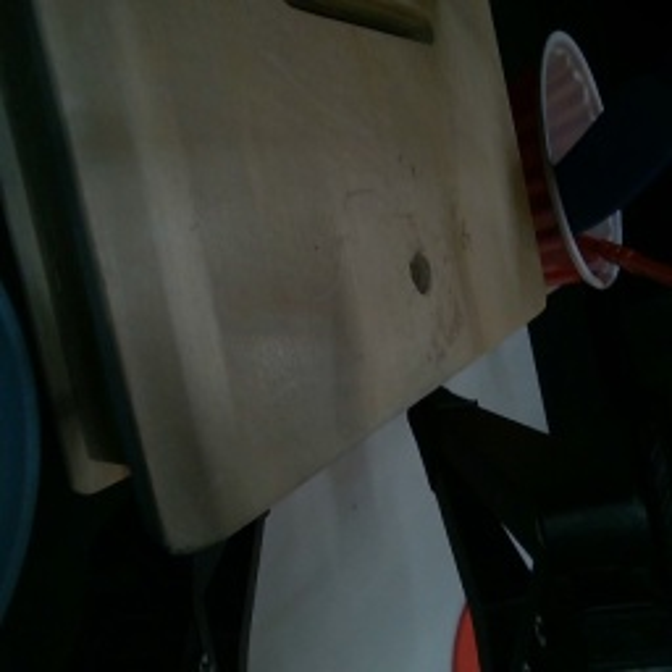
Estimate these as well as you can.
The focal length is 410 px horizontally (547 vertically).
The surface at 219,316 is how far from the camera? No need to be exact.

7 centimetres

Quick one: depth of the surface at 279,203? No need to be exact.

9 centimetres

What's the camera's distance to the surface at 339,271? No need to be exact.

10 centimetres

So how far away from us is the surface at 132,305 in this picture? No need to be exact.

6 centimetres

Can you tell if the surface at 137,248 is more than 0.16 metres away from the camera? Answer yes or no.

no

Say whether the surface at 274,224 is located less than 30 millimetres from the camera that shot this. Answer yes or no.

no

